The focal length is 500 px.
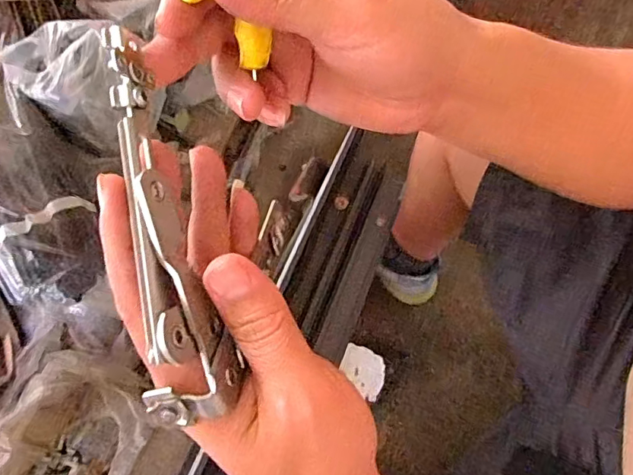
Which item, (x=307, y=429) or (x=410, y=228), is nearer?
(x=307, y=429)

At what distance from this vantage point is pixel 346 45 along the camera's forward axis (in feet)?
0.712

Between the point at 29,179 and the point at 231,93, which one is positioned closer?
the point at 231,93

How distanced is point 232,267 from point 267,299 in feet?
0.061

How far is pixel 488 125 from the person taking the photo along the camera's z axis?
10.94 inches

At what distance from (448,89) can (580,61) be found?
4.02 inches

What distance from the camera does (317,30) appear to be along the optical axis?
0.213 metres

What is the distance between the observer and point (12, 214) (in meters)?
0.571

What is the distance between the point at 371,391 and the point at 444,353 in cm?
15.5

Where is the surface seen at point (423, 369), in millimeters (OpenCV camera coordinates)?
(184, 229, 877)

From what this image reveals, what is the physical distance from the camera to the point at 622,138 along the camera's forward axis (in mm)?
317

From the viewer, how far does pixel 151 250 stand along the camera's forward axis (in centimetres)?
18.5

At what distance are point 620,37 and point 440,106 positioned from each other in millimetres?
1372

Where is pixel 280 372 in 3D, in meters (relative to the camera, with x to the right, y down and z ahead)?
(-0.014, 0.052, 0.191)

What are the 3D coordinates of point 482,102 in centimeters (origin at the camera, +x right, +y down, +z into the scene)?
(8.7, -7.2, 26.6)

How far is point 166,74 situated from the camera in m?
0.219

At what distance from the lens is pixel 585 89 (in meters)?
0.293

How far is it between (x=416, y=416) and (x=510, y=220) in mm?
480

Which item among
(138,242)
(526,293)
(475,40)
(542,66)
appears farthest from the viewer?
(526,293)

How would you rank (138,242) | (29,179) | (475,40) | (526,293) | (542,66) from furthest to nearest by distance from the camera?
(29,179) → (526,293) → (542,66) → (475,40) → (138,242)

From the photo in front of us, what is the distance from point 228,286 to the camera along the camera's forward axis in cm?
19.1

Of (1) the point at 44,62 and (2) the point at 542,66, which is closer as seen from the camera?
(2) the point at 542,66

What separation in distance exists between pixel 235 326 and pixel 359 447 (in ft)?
0.241
